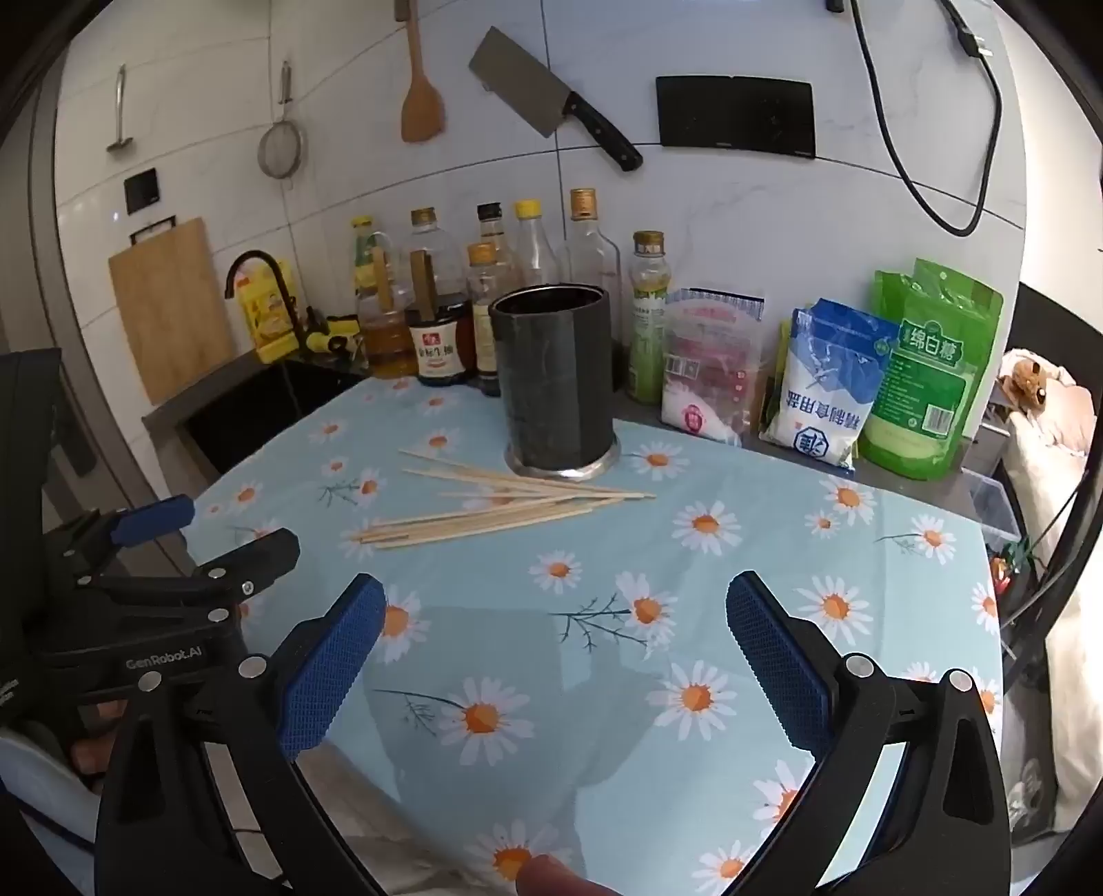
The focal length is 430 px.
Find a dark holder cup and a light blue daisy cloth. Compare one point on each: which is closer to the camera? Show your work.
Dark holder cup: at (553, 334), depth ≈ 32.5 cm
Light blue daisy cloth: at (557, 692), depth ≈ 23.9 cm
Depths: 23.9 < 32.5
Closer: light blue daisy cloth
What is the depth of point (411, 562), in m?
0.34
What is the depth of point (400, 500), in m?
0.40
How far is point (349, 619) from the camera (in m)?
0.09
